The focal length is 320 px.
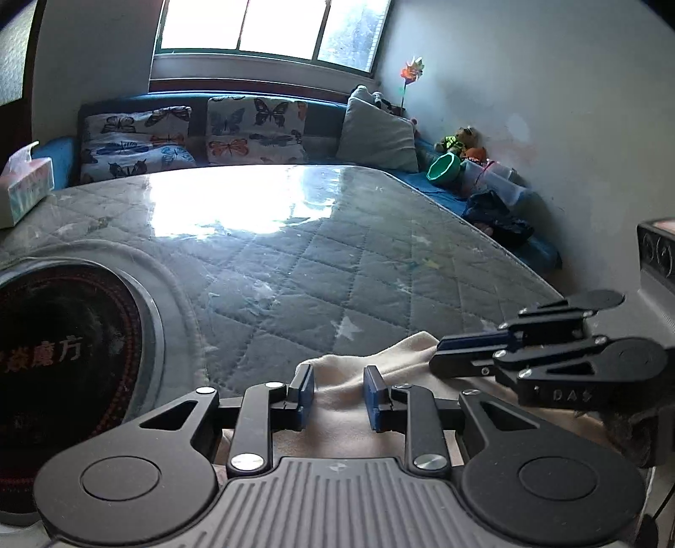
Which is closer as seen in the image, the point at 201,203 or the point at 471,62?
the point at 201,203

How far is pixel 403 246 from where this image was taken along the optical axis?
14.68 inches

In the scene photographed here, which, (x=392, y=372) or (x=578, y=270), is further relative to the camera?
(x=578, y=270)

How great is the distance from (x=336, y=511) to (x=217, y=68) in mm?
2653

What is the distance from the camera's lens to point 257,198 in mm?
391

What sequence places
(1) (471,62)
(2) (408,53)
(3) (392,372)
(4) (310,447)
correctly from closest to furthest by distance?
(4) (310,447), (3) (392,372), (1) (471,62), (2) (408,53)

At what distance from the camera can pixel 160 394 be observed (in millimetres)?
158

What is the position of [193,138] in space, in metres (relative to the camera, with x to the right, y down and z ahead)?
(-0.801, -0.862, 1.421)

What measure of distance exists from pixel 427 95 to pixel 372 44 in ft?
3.083

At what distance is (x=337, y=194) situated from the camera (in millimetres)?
464

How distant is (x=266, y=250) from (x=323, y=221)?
10.3cm

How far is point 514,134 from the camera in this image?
5.414 feet

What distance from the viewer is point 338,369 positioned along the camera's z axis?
0.183 metres

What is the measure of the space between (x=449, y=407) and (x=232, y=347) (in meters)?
0.150

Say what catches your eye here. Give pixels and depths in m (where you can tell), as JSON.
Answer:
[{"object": "round dark hotplate", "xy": [63, 350]}, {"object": "grey quilted table", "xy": [338, 261], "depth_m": 0.309}, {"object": "cream garment", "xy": [363, 371]}]

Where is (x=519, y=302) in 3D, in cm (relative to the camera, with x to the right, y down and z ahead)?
(21.9, 0.8, 33.6)

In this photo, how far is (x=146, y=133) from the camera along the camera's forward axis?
1220mm

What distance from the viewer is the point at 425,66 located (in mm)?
2057
